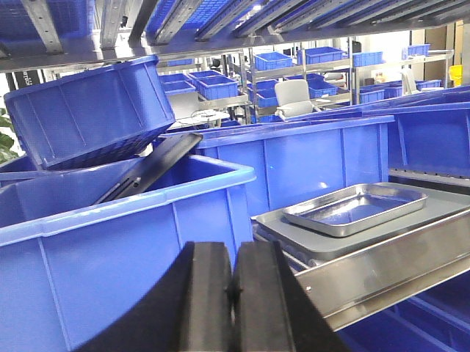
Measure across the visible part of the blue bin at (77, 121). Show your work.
Physical size ≈ 33.7 cm
Opposite edges: (18, 137), (166, 99)
Apparent size = √((166 - 18)² + (137 - 99)²) = 153 px
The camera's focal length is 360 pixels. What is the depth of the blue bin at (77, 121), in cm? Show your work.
Distance = focal length × physical size / apparent size = 360 × 33.7 / 153 = 79.3 cm
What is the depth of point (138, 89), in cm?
87.7
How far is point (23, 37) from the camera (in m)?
1.025
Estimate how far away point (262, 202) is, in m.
0.756
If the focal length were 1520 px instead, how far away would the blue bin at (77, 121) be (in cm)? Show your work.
Distance = focal length × physical size / apparent size = 1520 × 33.7 / 153 = 334.8 cm
